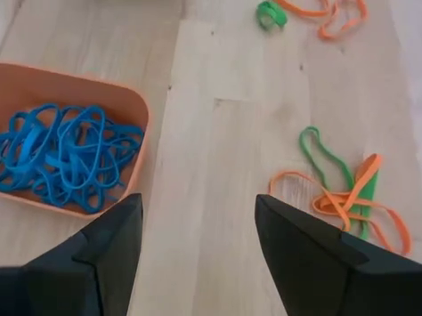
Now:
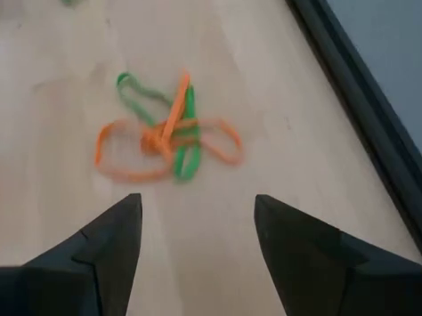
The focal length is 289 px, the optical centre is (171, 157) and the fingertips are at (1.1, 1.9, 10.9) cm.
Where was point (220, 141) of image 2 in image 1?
[387, 228]
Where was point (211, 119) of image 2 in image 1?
[384, 206]
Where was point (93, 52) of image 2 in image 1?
[281, 90]
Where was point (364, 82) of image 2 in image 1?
out of view
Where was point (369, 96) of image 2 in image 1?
out of view
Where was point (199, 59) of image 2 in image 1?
[386, 143]
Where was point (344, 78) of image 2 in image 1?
out of view
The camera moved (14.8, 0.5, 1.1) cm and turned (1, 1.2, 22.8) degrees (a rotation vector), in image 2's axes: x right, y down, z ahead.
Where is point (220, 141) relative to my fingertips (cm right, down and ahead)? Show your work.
Match in image 1: (387, 228)
Lens distortion: small
Corrected for the turn = (387, 228) rotated by (-1, -1.2, -22.8) degrees = (390, 145)
Shift in x = 390 - 220 = 170 px
Pixels from centre = 390 - 171 = 219 px
Depth = (focal length × move right - pixels from centre × move ahead) / shift = (289 × 14.8 - 219 × 1.1) / 170 = (4277.2 - 240.9) / 170 = 4036.3 / 170 = 23.7 cm
Right of the camera = (x - centre x) × depth / focal length = (220 - 171) × 23.7 / 289 = 4.0 cm
Down from the camera = (y - centre y) × depth / focal length = (141 - 157) × 23.7 / 289 = -1.3 cm
From the fingertips = (right, down, depth) - fingertips = (4.0, -1.3, 23.7) - (1.1, 1.9, 10.9) = (2.9, -3.2, 12.8) cm
Would closing now pinch that exact spot? no
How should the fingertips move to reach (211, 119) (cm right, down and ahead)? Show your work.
Match in image 1: (384, 206)
Lens distortion: small
Corrected for the turn = (384, 206) rotated by (-1, -1.2, -22.8) degrees = (378, 126)
Shift in x = 378 - 211 = 167 px
Pixels from centre = 378 - 171 = 207 px
Depth = (focal length × move right - pixels from centre × move ahead) / shift = (289 × 14.8 - 207 × 1.1) / 167 = (4277.2 - 227.7) / 167 = 4049.5 / 167 = 24.2 cm
Right of the camera = (x - centre x) × depth / focal length = (211 - 171) × 24.2 / 289 = 3.3 cm
Down from the camera = (y - centre y) × depth / focal length = (119 - 157) × 24.2 / 289 = -3.2 cm
From the fingertips = (right, down, depth) - fingertips = (3.3, -3.2, 24.2) - (1.1, 1.9, 10.9) = (2.2, -5.1, 13.3) cm
Would closing now pinch that exact spot? no
